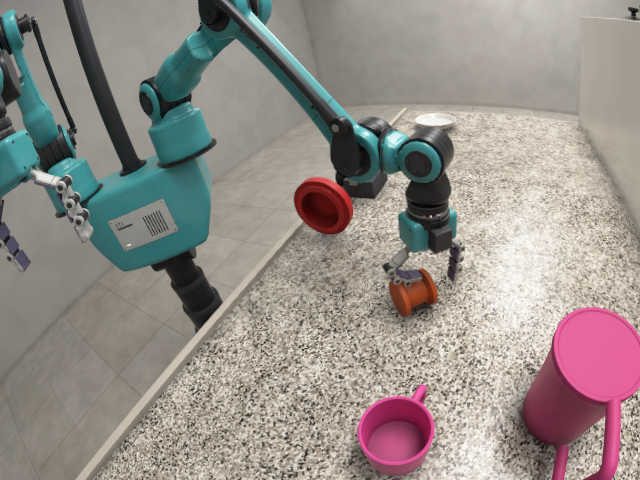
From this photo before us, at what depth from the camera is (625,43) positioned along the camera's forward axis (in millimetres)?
492

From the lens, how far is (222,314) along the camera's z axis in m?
0.64

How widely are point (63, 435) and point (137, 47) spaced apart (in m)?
3.20

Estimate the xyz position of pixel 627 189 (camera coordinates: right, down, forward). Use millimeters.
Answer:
(845, -139, 604)

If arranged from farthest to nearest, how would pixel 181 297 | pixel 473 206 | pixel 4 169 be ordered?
pixel 181 297, pixel 473 206, pixel 4 169

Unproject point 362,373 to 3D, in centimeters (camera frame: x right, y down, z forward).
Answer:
(6.7, 21.1, 48.3)

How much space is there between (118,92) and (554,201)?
321.1cm

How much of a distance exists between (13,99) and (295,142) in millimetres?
4012

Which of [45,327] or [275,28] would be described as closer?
[45,327]

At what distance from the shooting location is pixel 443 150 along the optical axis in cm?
38.7

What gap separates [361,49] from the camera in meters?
4.46

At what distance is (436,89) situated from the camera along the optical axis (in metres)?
4.32

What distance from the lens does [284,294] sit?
2.191 feet

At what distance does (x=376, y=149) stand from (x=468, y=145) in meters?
0.82

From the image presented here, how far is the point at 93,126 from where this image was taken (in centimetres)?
223.1

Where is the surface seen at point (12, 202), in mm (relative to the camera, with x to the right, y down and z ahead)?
(-2373, -289, 1707)

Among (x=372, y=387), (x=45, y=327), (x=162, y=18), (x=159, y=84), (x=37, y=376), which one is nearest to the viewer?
(x=372, y=387)

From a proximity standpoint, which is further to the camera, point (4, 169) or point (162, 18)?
point (162, 18)

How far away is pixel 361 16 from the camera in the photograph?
13.449 feet

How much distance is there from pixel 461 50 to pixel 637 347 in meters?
4.79

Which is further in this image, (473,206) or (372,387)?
(473,206)

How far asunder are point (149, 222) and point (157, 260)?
0.12 m

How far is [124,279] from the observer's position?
2409mm
